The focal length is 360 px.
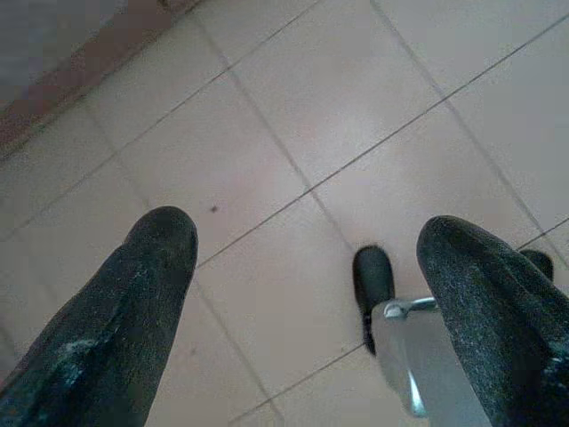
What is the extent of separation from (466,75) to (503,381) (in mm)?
690

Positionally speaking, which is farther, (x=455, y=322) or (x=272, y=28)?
(x=272, y=28)

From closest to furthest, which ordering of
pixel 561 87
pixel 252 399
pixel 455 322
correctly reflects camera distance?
pixel 455 322, pixel 561 87, pixel 252 399

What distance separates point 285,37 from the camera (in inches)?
26.96

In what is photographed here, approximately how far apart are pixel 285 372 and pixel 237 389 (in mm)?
108

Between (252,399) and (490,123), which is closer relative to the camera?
(490,123)

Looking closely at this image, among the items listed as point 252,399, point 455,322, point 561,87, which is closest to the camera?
point 455,322

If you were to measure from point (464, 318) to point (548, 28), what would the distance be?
2.477 ft

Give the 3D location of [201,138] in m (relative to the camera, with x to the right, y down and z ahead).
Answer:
(-0.172, -0.154, 0.721)

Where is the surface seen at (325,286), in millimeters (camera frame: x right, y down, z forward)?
(75, 138, 676)

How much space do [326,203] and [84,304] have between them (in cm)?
62.5

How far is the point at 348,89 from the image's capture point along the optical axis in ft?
2.18

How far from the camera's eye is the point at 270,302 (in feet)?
2.28

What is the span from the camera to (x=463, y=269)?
78 mm

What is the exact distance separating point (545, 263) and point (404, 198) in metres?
0.26

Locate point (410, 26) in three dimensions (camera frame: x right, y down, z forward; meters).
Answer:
(0.227, -0.344, 0.646)

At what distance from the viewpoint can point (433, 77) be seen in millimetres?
641

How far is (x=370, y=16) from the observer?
65.7cm

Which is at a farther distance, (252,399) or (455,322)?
(252,399)

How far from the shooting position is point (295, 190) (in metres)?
0.69

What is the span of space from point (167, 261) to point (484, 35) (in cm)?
74.2

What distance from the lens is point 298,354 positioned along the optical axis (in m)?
0.69

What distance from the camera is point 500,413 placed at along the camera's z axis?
69 millimetres
